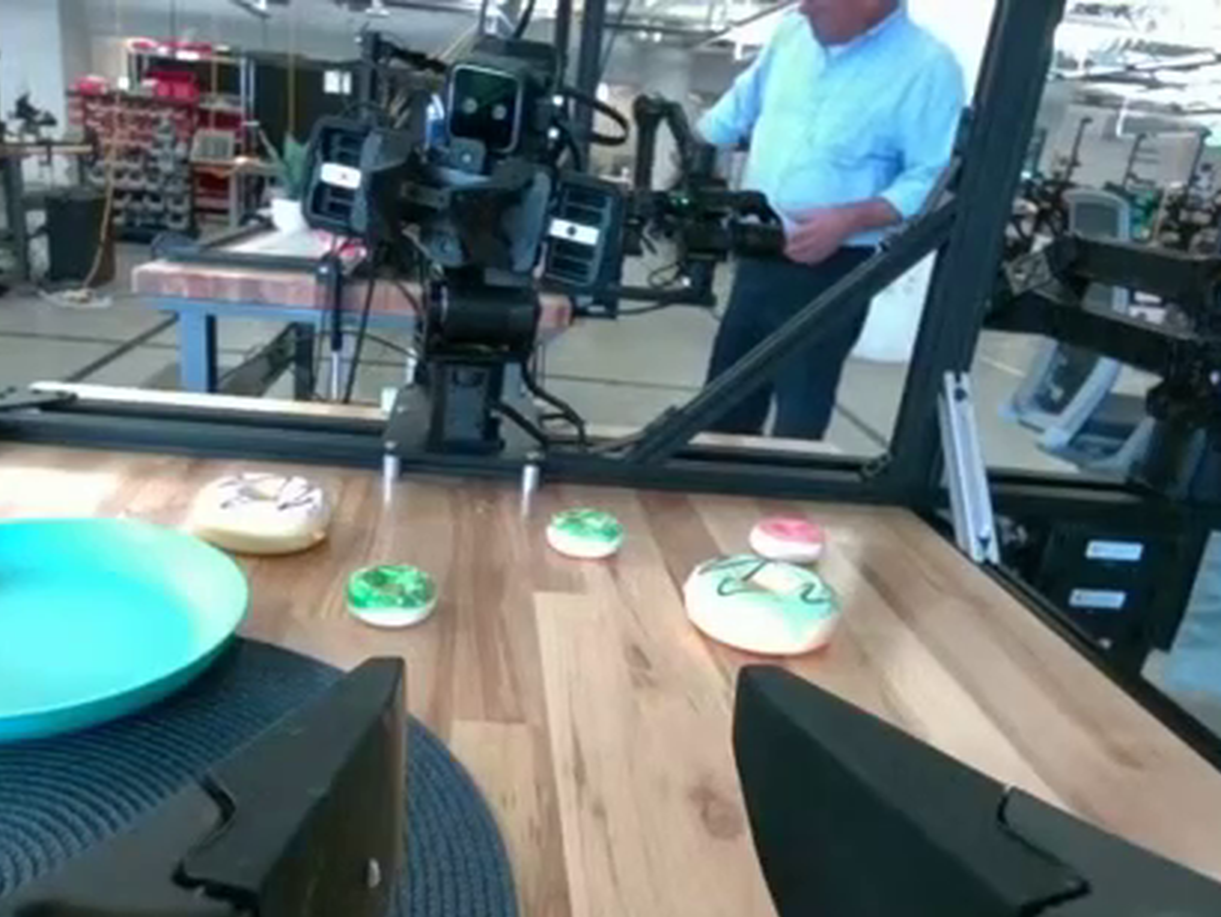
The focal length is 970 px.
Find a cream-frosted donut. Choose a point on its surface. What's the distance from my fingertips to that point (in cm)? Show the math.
Where the fingertips would meet: at (593, 716), depth ≈ 11.0 cm
Cream-frosted donut: at (766, 608), depth ≈ 53.7 cm
Forward = object depth - fingertip depth = 53.7 - 11.0 = 42.7 cm
Right of the fingertips ≈ 13.6 cm
Down from the fingertips ≈ 1.5 cm
Distance = √(forward² + right² + down²) = √(42.7² + 13.6² + 1.5²) = 44.8 cm
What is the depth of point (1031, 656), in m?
0.563
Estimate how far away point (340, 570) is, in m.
0.592
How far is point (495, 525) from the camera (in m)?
0.687
